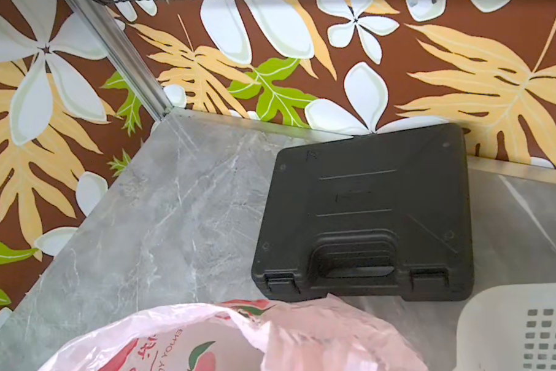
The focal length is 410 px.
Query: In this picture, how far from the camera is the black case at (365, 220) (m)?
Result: Measured from the camera, the black case at (365, 220) is 0.438 metres away.
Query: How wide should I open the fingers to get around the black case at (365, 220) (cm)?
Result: The width of the black case at (365, 220) is 22.6 centimetres.
